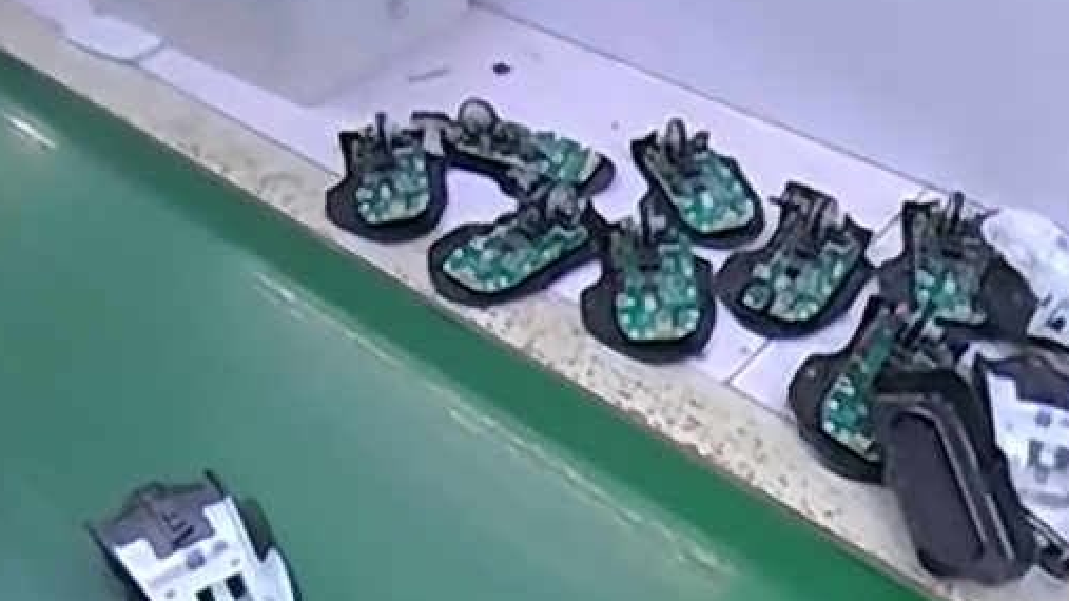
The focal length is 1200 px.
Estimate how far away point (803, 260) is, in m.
0.702
